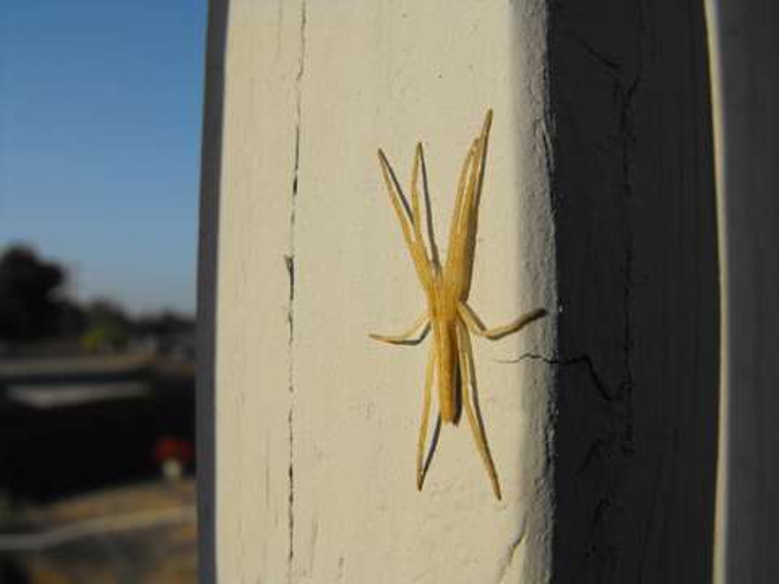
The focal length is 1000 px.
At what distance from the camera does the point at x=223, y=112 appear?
Somewhere near 10.5 cm.
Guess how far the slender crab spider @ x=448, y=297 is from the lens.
It's 8.1 cm away.
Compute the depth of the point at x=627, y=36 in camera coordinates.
About 8.5 cm from the camera.
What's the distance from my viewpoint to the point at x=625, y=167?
It's about 8.3 cm away.
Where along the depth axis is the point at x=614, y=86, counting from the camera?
About 8.2 cm.
